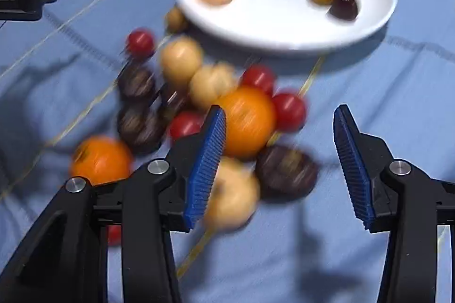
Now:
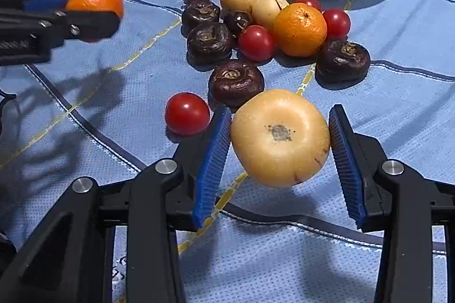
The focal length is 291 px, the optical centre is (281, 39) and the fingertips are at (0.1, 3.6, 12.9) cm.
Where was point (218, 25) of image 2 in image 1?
[149, 105]
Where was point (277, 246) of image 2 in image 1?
out of view
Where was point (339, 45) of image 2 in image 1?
[279, 156]
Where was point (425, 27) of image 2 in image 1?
[408, 105]
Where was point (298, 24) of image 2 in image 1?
[234, 124]
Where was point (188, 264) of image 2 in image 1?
out of view
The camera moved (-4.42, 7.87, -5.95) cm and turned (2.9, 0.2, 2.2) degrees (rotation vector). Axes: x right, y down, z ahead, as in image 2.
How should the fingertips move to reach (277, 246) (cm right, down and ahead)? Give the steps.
Match in image 1: out of view, so can't triangulate
Estimated depth ≈ 12.2 cm
Right of the camera ≈ -0.2 cm
Down from the camera ≈ 10.7 cm
Offset = (right, down, depth) - fingertips = (-0.2, 10.7, 12.2) - (0.1, 3.6, 12.9) = (-0.3, 7.1, -0.7) cm
If I closed now, would that point be between the fingertips? no
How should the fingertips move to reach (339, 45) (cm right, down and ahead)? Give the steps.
Match in image 1: (279, 156)
Lens distortion: small
With the camera's turn undone = (279, 156) rotated by (-2.9, -0.2, -2.2) degrees = (283, 173)
Parallax in y = 173 - 45 = 128 px
Pixels from centre = 173 - 39 = 134 px
Depth = (focal length * move down - pixels from centre * move ahead) / parallax = (291 * 7.87 - 134 * (-5.95)) / 128 = (2290.17 - (-797.3)) / 128 = 3087.47 / 128 = 24.1 cm
Right of the camera = (x - centre x) * depth / focal length = (339 - 281) * 24.1 / 291 = 4.8 cm
Down from the camera = (y - centre y) * depth / focal length = (45 - 39) * 24.1 / 291 = 0.5 cm
Offset = (right, down, depth) - fingertips = (4.8, 0.5, 24.1) - (0.1, 3.6, 12.9) = (4.7, -3.1, 11.2) cm
If I closed now, would that point be between the fingertips? no
